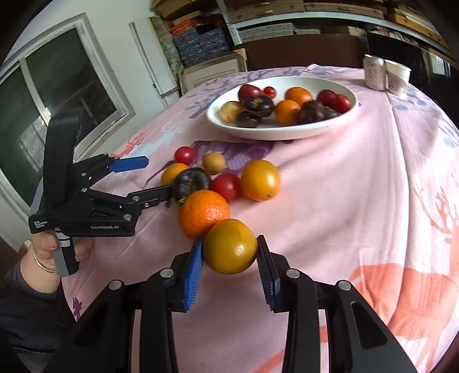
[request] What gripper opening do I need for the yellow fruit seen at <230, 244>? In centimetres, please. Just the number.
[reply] 3.3
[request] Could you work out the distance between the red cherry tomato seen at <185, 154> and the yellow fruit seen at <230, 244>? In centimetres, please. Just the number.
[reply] 16.9
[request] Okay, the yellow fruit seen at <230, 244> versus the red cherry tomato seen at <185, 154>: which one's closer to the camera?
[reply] yellow fruit
